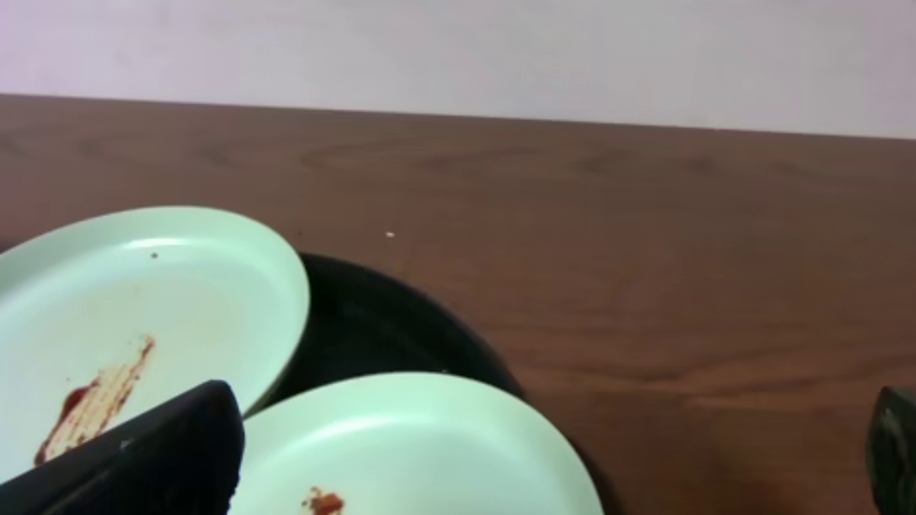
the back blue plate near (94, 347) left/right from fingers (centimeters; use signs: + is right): -22.8
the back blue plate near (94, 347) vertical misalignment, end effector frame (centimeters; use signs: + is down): 12.4
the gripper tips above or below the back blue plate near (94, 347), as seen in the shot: below
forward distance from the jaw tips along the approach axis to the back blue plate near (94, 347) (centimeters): 18.5
